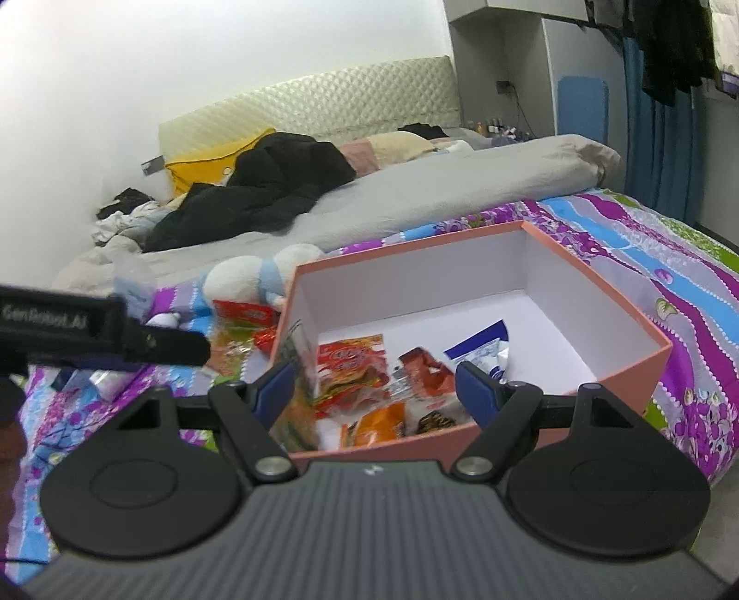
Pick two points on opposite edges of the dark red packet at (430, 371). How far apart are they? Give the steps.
Physical span ~ 4.2 cm
Opposite edges: (409, 380), (445, 365)
Span in the image = sqrt((445 - 409)**2 + (380 - 365)**2) = 39 px
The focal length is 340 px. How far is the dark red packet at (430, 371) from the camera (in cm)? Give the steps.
Distance from the camera = focal length * physical span / span in the image = 340 * 4.2 / 39 = 36.6 cm
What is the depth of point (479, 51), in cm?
174.0
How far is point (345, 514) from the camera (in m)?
0.045
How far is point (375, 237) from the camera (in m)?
0.697
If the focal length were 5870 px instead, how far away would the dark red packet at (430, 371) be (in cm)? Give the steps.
Distance from the camera = focal length * physical span / span in the image = 5870 * 4.2 / 39 = 632.2 cm
